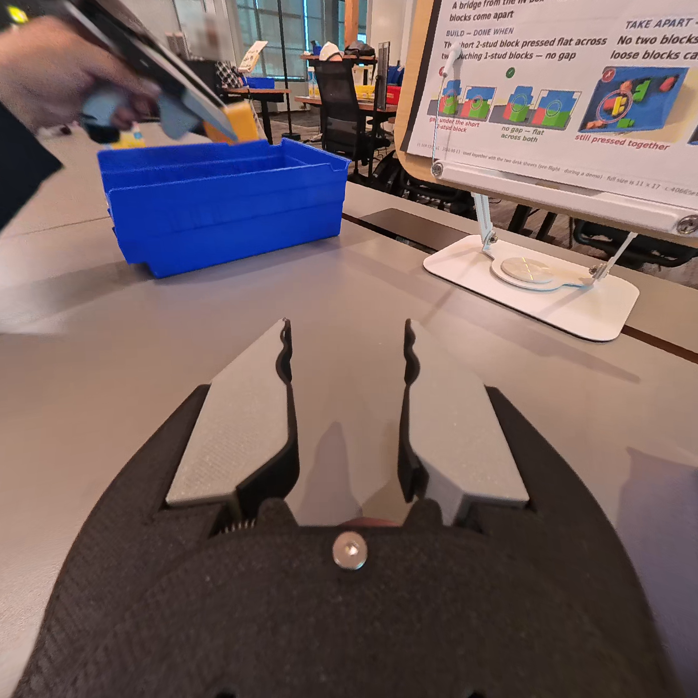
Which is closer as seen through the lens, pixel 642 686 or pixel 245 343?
pixel 642 686

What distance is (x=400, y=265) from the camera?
1.297 ft

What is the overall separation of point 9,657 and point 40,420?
0.457ft

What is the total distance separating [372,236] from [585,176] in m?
0.286

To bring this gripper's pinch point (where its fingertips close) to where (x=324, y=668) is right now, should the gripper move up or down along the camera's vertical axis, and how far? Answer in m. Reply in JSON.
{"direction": "down", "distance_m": 0.056}

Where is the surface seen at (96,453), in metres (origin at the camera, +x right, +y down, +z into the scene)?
(-0.166, 0.069, 0.193)

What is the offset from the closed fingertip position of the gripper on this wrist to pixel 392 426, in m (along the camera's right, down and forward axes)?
(0.032, 0.071, 0.061)

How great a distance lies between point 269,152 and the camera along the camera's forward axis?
0.513 m

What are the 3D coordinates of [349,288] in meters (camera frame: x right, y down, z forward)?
(0.001, -0.072, 0.351)

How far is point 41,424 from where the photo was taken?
20.8 cm

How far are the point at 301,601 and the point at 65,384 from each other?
11.45 inches

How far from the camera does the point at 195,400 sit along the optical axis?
0.085 metres

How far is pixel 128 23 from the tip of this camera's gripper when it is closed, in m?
0.372

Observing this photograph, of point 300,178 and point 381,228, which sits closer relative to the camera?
point 300,178

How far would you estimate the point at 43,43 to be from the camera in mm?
256

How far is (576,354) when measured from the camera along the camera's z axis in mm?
275

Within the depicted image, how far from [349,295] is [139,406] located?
0.740ft

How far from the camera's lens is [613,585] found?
0.049 metres

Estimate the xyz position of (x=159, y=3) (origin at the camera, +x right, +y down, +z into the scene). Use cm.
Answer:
(-315.5, -576.8, 488.3)

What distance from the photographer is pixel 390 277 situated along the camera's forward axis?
373 millimetres

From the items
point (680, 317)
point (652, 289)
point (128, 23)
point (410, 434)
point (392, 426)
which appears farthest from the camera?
point (652, 289)

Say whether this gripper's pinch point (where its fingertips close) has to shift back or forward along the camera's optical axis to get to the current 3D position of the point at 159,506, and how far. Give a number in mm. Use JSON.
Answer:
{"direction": "back", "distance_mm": 93}

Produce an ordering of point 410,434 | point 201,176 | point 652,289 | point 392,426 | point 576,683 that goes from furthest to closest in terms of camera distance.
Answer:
point 201,176 > point 652,289 > point 392,426 > point 410,434 > point 576,683

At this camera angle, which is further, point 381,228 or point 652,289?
point 381,228

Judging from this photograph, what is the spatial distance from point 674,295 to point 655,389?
0.206 m

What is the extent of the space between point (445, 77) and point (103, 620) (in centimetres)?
37.2

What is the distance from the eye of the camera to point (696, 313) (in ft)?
1.081
